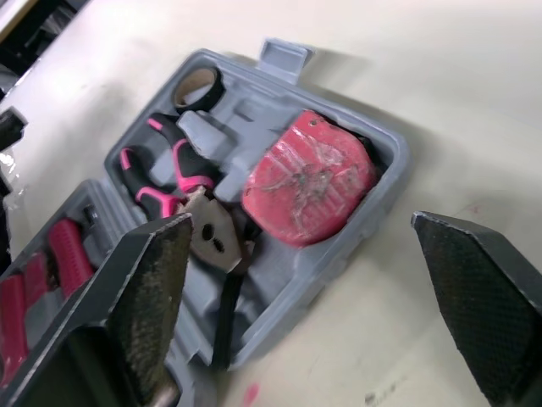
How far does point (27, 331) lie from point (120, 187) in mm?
111

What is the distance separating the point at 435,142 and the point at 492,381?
0.307ft

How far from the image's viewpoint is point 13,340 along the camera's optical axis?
216mm

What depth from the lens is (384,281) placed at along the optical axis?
0.124 meters

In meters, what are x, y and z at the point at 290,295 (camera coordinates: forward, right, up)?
(0.127, 0.008, -0.036)

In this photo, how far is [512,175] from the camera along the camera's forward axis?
0.115 meters

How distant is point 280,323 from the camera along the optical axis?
0.126 m

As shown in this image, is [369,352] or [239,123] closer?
[369,352]

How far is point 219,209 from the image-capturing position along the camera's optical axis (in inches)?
6.59

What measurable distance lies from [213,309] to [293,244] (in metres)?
0.046

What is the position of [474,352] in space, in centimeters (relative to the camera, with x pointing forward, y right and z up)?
(7.3, 4.6, -3.4)

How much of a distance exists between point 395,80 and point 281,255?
0.325ft

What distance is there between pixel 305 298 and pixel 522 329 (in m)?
0.076

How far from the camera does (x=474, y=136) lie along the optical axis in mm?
127

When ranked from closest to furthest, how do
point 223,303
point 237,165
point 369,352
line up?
point 369,352 < point 223,303 < point 237,165

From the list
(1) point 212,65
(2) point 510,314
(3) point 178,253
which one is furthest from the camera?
(1) point 212,65

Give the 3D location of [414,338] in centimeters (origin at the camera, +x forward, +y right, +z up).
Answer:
(11.1, 4.9, -4.6)

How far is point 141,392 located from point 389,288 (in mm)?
91

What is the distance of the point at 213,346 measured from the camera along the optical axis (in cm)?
13.6

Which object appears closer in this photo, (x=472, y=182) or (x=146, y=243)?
(x=146, y=243)

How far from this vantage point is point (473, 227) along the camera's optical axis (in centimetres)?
7.8

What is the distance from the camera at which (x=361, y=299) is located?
0.126m
